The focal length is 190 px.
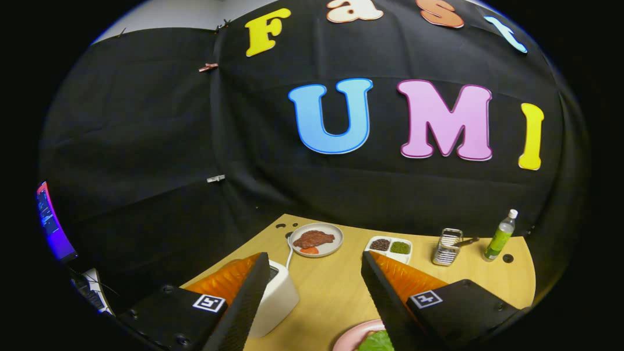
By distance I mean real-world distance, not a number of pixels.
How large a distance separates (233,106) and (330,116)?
0.558 m

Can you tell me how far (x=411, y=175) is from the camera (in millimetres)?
627

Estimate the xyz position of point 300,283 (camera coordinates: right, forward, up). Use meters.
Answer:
(-0.036, 0.487, -0.368)

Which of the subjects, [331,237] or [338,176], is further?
[338,176]

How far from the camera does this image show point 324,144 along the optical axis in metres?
0.752

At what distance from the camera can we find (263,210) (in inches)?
41.63

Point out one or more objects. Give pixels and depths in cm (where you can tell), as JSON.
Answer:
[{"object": "small metal rack", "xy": [447, 246], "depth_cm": 42.5}, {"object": "green bottle", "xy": [499, 236]}, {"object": "wooden table", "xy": [328, 294], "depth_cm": 42.7}, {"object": "white two-compartment tray", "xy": [388, 246], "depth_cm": 56.6}, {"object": "pink plate", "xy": [344, 347]}, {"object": "white toaster", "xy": [279, 300], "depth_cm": 31.6}]

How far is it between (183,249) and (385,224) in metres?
1.025

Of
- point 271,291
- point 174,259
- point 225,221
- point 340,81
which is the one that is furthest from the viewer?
point 225,221

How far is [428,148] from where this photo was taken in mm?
570

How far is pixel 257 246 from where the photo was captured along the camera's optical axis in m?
0.696

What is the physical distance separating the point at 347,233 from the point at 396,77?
0.695 meters

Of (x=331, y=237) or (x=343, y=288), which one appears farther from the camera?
(x=331, y=237)

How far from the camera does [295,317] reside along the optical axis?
0.356 m

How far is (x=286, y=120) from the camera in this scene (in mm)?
795

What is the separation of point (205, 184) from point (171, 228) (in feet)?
1.101

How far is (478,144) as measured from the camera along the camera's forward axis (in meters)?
0.471

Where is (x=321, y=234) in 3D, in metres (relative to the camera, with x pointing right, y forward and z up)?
(0.037, 0.700, -0.257)
